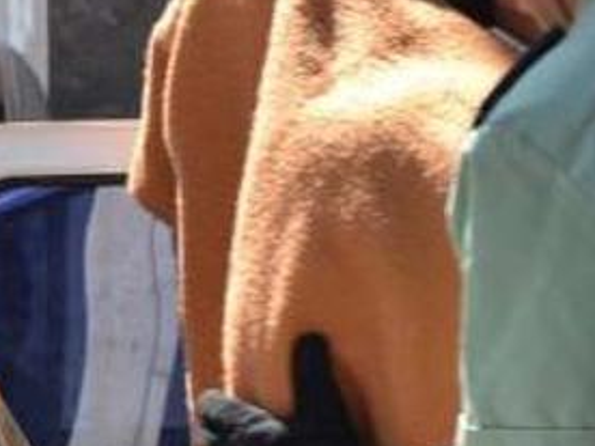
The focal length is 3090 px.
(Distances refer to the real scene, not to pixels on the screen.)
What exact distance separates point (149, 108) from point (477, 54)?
450 millimetres

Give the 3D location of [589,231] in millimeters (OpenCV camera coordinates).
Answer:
(260, 8, 2749)

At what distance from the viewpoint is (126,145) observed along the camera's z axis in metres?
4.89

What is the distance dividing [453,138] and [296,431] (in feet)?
1.14

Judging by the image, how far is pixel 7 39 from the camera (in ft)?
34.7

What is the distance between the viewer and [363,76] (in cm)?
334

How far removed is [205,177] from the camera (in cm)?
352

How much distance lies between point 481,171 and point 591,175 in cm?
10

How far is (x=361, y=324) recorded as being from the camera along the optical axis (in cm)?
326

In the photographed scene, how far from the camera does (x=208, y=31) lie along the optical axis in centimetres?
351

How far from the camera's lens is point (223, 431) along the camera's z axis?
326 centimetres

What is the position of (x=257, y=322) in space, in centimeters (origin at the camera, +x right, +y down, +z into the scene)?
(-4, 11, 329)

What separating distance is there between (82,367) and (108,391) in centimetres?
6

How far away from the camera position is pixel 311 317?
3251 mm

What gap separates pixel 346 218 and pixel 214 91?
0.34 meters

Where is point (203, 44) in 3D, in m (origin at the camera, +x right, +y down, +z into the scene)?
(-0.11, -0.20, 3.51)

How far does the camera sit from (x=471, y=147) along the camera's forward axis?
2795mm

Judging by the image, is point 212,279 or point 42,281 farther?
point 42,281

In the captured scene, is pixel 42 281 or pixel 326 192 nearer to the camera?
pixel 326 192

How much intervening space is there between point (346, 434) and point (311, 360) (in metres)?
0.09
